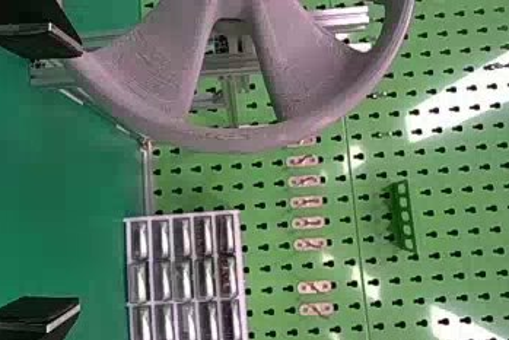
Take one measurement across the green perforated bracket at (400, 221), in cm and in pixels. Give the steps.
Real size ≈ 15.6 cm
Endpoints: (395, 182), (405, 250)
Apparent size = √((405 - 395)² + (250 - 182)²) = 69 px
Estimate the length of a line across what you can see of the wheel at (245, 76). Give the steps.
Real size ≈ 21.9 cm
Endpoints: (75, 76), (381, 76)
Apparent size = 381 - 75 = 306 px
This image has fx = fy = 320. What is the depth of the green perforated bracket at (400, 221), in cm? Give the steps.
Depth = focal length · real size / apparent size = 320 · 15.6 / 69 = 72.3 cm
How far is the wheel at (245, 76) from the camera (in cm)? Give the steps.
Depth = focal length · real size / apparent size = 320 · 21.9 / 306 = 22.9 cm
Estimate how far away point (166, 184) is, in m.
0.776
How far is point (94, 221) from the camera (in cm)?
50.9
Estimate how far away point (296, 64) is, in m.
0.246
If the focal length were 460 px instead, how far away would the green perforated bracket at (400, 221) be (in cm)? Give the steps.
Depth = focal length · real size / apparent size = 460 · 15.6 / 69 = 104.0 cm
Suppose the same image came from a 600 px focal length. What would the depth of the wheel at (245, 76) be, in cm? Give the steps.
Depth = focal length · real size / apparent size = 600 · 21.9 / 306 = 42.9 cm
